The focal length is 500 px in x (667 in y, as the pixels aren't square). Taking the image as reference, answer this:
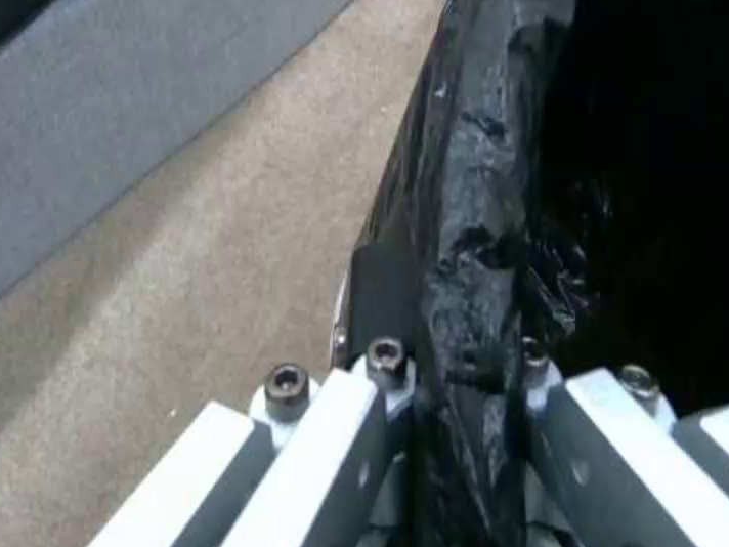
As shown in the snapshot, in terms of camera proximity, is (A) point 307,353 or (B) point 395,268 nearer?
(B) point 395,268

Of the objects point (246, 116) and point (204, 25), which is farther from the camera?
point (246, 116)

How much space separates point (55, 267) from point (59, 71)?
162 millimetres

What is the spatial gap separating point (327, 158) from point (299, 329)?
0.525ft

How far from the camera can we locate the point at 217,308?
492 millimetres

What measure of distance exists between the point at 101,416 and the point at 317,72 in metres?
0.369

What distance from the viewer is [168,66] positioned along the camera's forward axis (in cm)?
48.3

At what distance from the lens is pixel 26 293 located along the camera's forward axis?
48.5 cm

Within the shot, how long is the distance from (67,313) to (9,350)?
51 millimetres

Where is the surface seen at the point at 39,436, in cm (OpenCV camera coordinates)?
(-27.9, 10.5, 43.9)

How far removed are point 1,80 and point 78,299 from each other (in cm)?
17.3

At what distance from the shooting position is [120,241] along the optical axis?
513 mm

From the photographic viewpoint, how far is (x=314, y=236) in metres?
0.528

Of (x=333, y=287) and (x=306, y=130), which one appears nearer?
(x=333, y=287)

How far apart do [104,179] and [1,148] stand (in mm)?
106

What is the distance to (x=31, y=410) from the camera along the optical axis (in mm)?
447

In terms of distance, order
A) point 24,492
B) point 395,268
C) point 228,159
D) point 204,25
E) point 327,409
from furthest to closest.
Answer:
point 228,159 > point 204,25 > point 24,492 > point 395,268 > point 327,409

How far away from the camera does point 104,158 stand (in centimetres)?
48.4

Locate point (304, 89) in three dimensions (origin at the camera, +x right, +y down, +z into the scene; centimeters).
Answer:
(-7.2, -16.8, 60.3)

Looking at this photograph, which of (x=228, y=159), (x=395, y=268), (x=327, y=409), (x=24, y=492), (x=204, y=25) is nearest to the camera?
(x=327, y=409)

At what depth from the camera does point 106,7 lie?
40.3 cm

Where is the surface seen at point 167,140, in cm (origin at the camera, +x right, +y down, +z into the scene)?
(-20.9, -10.6, 53.1)

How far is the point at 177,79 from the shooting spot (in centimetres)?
49.8
